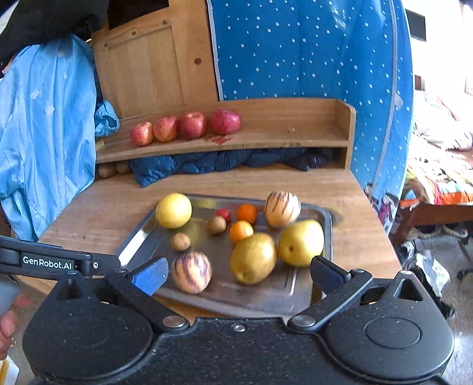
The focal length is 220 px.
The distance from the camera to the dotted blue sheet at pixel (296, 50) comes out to 39.9 cm.
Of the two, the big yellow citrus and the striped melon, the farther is the big yellow citrus.
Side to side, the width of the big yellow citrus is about 6.3 cm.
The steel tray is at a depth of 23.6 cm.
